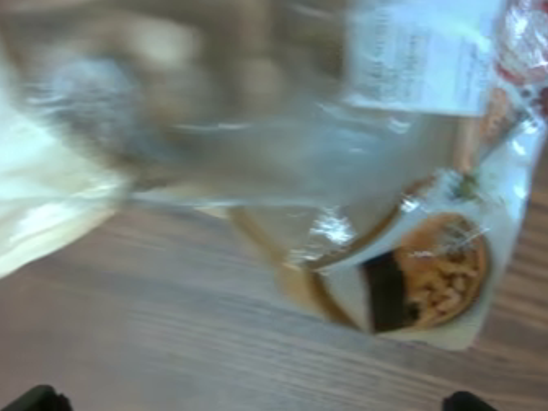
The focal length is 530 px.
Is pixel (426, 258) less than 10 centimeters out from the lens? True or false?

false

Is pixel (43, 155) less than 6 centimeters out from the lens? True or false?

false

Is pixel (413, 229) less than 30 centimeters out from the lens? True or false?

true

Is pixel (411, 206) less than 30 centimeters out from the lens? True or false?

true

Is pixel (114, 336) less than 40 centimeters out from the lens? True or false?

true

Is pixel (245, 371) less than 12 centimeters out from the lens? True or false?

false

